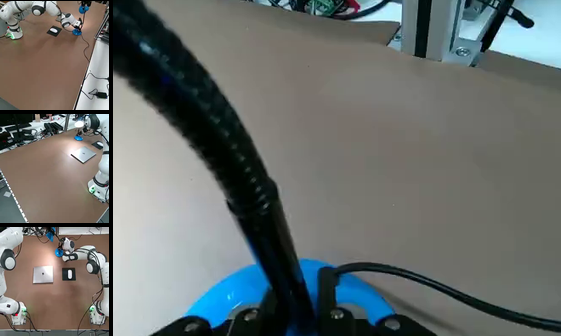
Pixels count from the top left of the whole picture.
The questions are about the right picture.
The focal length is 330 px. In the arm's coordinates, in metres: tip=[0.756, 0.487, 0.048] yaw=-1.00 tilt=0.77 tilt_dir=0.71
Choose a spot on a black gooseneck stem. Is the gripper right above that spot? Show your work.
Black gooseneck stem: pixel (217, 149)
Where the gripper would land: (313, 297)
Gap right in the image ≈ 0.007 m, ignoring height (the point only appears left of the landing spot because of the viewpoint)
Gap up in the image ≈ -0.014 m, ignoring height (the point only appears above the landing spot because of the viewpoint)
Image right, in the arm's axes = (cos(yaw), sin(yaw)) = (cos(-1.00), sin(-1.00)) = (0.540, -0.841)
Image up, in the arm's axes = (-sin(yaw), cos(yaw)) = (0.841, 0.540)
Move = gap right × image right + gap up × image up = 0.007 × (0.540, -0.841) + (-0.014) × (0.841, 0.540) = (-0.008, -0.013) m
Target = tip + move = (0.756, 0.487) + (-0.008, -0.013) = (0.748, 0.474) m
Length of the move = √((-0.008)² + (-0.013)²) = 0.015 m
Lined up (within 0.02 m)? 0.015 < 0.02, so yes
